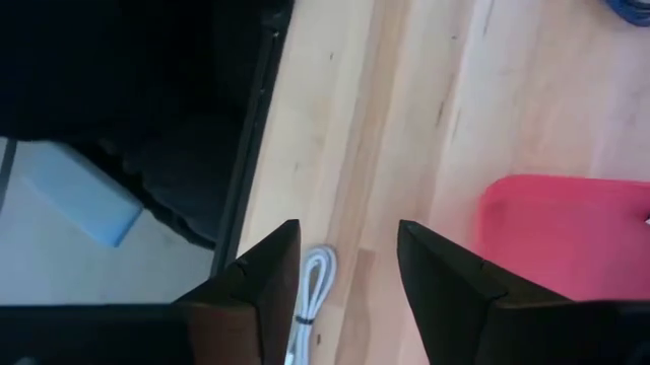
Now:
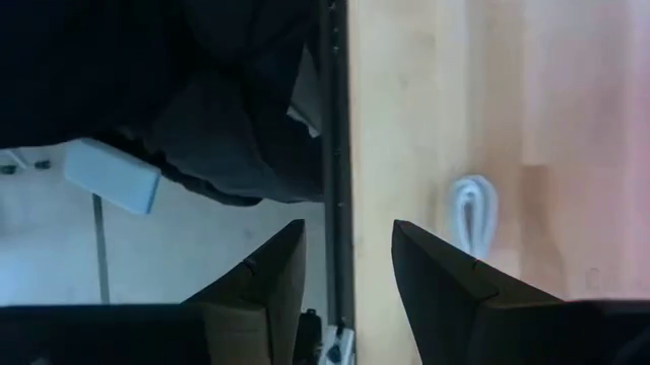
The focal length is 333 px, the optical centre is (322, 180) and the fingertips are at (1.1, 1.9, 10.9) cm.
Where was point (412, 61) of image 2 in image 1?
[306, 153]
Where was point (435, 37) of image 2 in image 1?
[325, 138]
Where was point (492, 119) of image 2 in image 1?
[347, 210]
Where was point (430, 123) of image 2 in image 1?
[306, 202]
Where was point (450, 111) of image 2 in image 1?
[321, 197]
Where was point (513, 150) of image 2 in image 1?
[355, 236]
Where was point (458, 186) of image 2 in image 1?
[312, 252]
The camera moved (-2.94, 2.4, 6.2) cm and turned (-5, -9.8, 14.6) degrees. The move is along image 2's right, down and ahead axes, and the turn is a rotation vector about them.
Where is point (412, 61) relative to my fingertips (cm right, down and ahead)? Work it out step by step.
Match in image 1: (306, 153)
Lens distortion: small
Without the rotation = (306, 153) rotated by (5, 9.8, -14.6) degrees = (353, 121)
Shift in y = 121 - 61 = 60 px
Pixels from centre = 121 - 180 = -59 px
Depth = (focal length * move down - pixels from centre * move ahead) / shift = (333 * 2.4 - (-59) * 6.2) / 60 = (799.2 - (-365.8)) / 60 = 1165 / 60 = 19.4 cm
Right of the camera = (x - centre x) * depth / focal length = (412 - 322) * 19.4 / 333 = 5.2 cm
Down from the camera = (y - centre y) * depth / focal length = (61 - 180) * 19.4 / 333 = -6.9 cm
Offset = (right, down, depth) - fingertips = (5.2, -6.9, 19.4) - (1.1, 1.9, 10.9) = (4.1, -8.8, 8.5) cm
Between the fingers? no
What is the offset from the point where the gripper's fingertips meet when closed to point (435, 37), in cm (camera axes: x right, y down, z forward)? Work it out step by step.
Match in image 1: (325, 138)
Lens distortion: small
Without the rotation = (325, 138) rotated by (5, 9.8, -14.6) degrees = (368, 101)
Shift in x = 368 - 435 = -67 px
Pixels from centre = 368 - 322 = 46 px
Depth = (focal length * move right - pixels from centre * move ahead) / shift = (333 * (-2.94) - 46 * 6.2) / (-67) = (-979.02 - 285.2) / (-67) = -1264.22 / (-67) = 18.9 cm
Right of the camera = (x - centre x) * depth / focal length = (435 - 322) * 18.9 / 333 = 6.4 cm
Down from the camera = (y - centre y) * depth / focal length = (37 - 180) * 18.9 / 333 = -8.1 cm
Offset = (right, down, depth) - fingertips = (6.4, -8.1, 18.9) - (1.1, 1.9, 10.9) = (5.3, -10.0, 8.0) cm
Between the fingers? no
